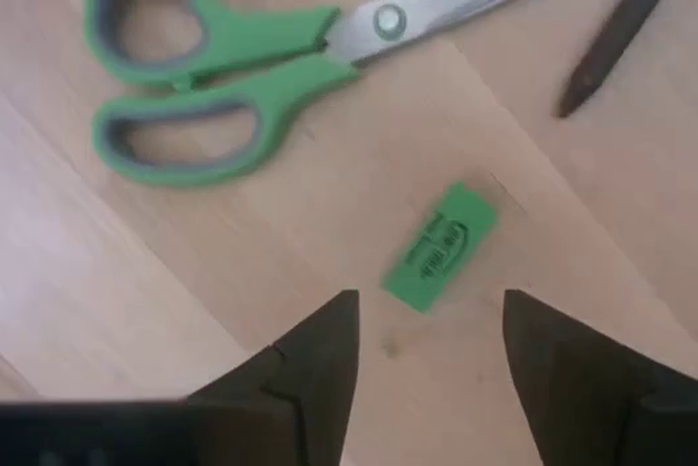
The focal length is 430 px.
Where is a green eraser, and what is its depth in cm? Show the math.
Pixel: (460, 221)
Edges: (404, 300), (479, 195)
Span in the image = √((479 - 404)² + (300 - 195)²) = 129 px
Physical span ≈ 4.8 cm
Depth = focal length × physical span / span in the image = 430 × 4.8 / 129 = 16.0 cm
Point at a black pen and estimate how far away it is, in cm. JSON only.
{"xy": [605, 45], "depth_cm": 13.3}
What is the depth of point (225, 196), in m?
0.167
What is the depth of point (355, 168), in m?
0.159
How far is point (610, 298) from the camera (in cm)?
15.8
